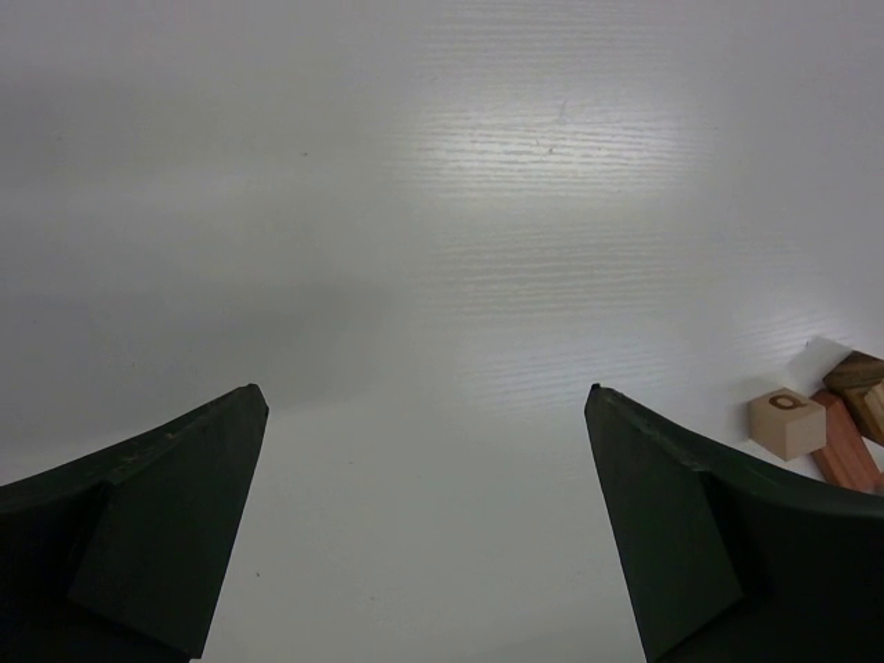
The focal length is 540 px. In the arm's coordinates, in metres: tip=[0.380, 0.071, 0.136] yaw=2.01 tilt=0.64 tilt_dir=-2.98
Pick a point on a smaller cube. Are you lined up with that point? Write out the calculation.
Smaller cube: at (788, 421)
Spot straight below the gripper: (380, 305)
Offset right in the picture ~ 0.237 m
Offset up in the picture ~ -0.078 m
Picture right, in the arm's axes = (cos(yaw), sin(yaw)) = (cos(2.01), sin(2.01)) = (-0.425, 0.905)
Picture up, in the arm's axes = (-sin(yaw), cos(yaw)) = (-0.905, -0.425)
Move = offset right * picture right + offset up * picture up = 0.237 * (-0.425, 0.905) + (-0.078) * (-0.905, -0.425) = (-0.030, 0.248) m
New position = tip + move = (0.380, 0.071) + (-0.030, 0.248) = (0.350, 0.319) m
Length of the move = sqrt((-0.030)**2 + 0.248**2) = 0.250 m
Lined up (within 0.02 m)? 0.250 >= 0.02, so no
